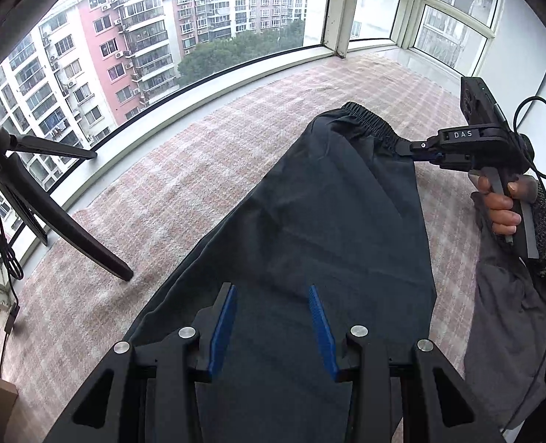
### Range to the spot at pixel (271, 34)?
0.328 m.

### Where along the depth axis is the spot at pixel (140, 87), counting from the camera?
0.239 m.

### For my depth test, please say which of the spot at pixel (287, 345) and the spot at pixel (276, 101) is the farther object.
The spot at pixel (276, 101).

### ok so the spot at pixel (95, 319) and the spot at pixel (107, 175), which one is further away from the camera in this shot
The spot at pixel (107, 175).

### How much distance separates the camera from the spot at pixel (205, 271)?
0.170 m.

